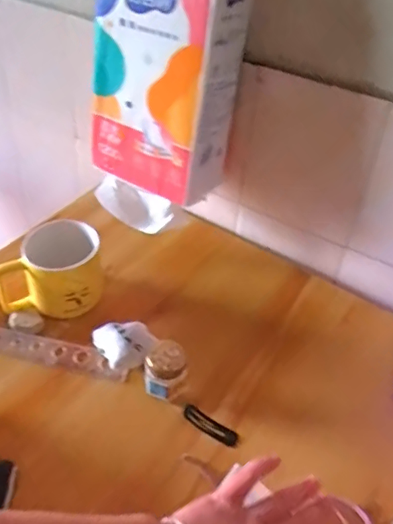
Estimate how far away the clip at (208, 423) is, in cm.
50.6
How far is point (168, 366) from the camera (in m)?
0.51
